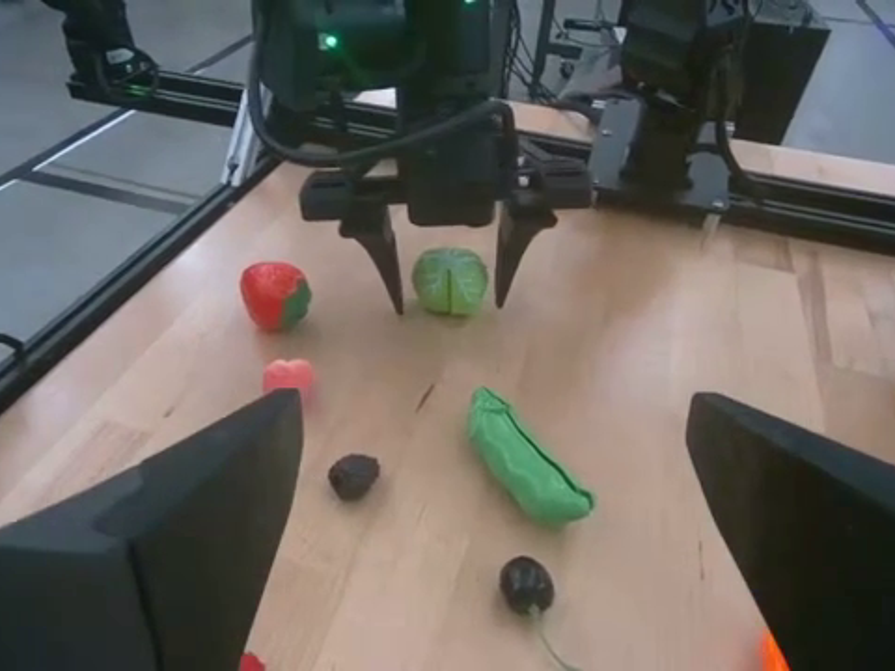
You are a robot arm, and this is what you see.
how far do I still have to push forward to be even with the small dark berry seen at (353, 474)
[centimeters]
16.9 centimeters
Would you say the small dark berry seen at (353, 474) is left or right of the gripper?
left
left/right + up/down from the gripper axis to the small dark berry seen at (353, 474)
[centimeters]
left 5.2 centimeters and down 12.3 centimeters
